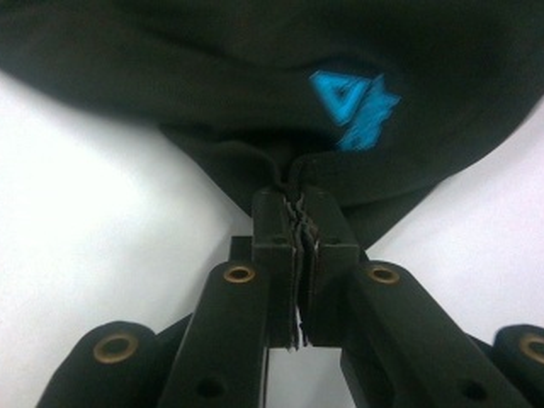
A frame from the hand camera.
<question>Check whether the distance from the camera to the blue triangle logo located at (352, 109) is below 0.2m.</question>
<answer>yes</answer>
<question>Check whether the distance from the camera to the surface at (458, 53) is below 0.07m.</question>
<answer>no</answer>
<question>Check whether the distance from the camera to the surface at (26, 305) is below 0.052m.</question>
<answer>no</answer>
